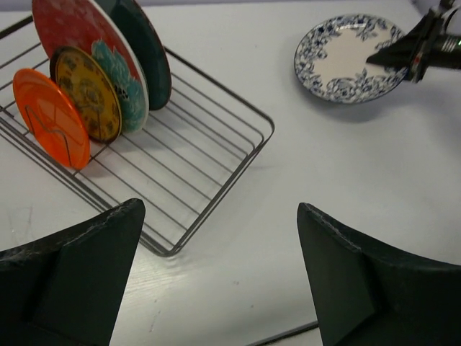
Prompt: Locate the teal flower in 3D relative to the camera. Output x, y, z in cm, where the axes are x right, y down, z forward.
Response: (-14.3, -12.0, 39.5)

